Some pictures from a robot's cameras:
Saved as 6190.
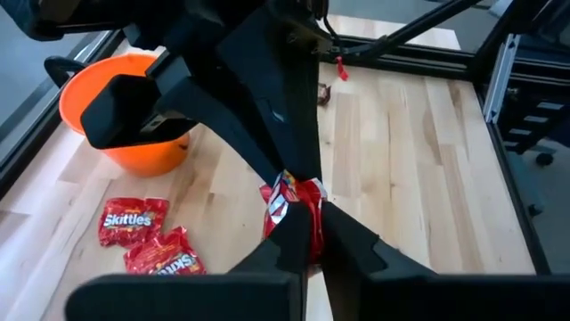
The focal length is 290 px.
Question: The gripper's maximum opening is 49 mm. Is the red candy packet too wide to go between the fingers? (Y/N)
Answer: Y

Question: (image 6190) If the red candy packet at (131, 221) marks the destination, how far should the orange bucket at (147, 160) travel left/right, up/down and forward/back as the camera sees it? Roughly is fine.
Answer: 15 mm left, then 78 mm down, then 13 mm back

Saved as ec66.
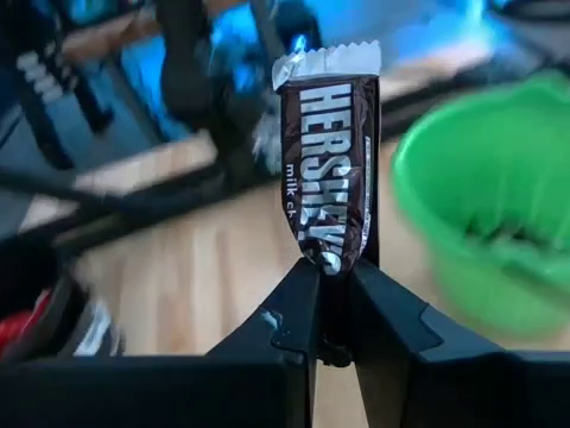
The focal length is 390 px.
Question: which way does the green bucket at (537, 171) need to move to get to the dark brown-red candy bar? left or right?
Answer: Left

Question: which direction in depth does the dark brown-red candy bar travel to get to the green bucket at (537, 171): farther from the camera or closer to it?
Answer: Farther

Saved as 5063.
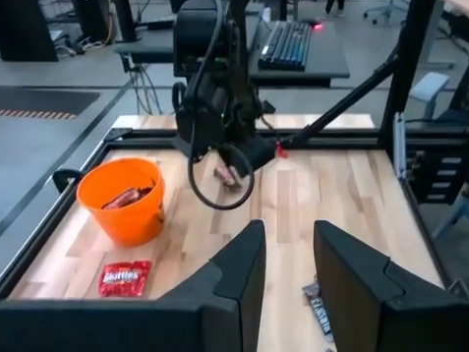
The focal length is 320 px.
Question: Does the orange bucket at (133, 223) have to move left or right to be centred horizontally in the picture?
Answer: Right

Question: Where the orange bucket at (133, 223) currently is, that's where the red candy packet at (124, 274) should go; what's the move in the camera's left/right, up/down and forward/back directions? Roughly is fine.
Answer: 9 mm right, then 85 mm up, then 17 mm forward

